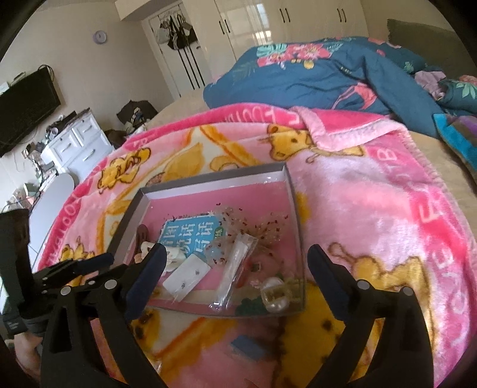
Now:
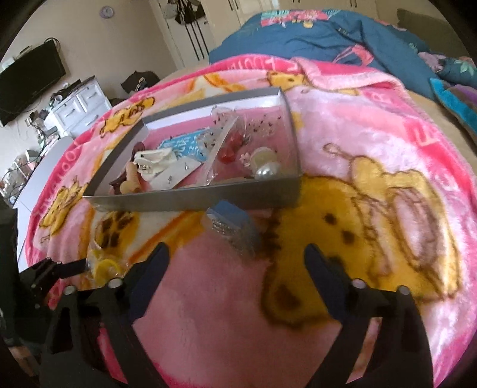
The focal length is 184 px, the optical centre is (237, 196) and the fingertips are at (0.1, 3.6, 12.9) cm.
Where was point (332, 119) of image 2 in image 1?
[338, 207]
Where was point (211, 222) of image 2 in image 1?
[232, 349]
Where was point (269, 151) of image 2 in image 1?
[279, 285]
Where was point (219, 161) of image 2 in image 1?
[233, 287]
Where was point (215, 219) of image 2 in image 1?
[235, 350]
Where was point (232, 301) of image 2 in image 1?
out of view
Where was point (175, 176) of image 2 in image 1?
[187, 282]
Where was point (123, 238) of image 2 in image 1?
[148, 334]
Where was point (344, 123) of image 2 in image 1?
[350, 211]
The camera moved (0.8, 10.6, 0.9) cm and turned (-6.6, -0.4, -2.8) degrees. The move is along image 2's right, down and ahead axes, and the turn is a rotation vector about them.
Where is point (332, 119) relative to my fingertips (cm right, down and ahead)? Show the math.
Same point in image 1: (338, 207)
Lens distortion: too large to triangulate
Depth by eye ≈ 21.9 cm
Right of the camera ≈ 13.5 cm
Down from the camera ≈ -10.9 cm
From the fingertips = (right, down, depth) − fingertips = (13.5, -10.9, 21.9) − (0.1, 3.6, 12.9) = (13.4, -14.5, 9.0) cm
Is that point where the fingertips would close? no
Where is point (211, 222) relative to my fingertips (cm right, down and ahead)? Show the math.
Same point in image 1: (232, 349)
Lens distortion: too large to triangulate
Depth by eye ≈ 13.1 cm
Right of the camera = (x − centre x) × depth ÷ focal length = (211 − 237) × 13.1 ÷ 184 = -1.9 cm
Down from the camera = (y − centre y) × depth ÷ focal length = (222 − 196) × 13.1 ÷ 184 = 1.9 cm
From the fingertips = (right, down, depth) − fingertips = (-1.9, 1.9, 13.1) − (0.1, 3.6, 12.9) = (-2.0, -1.7, 0.2) cm
Is that point where the fingertips would close? maybe
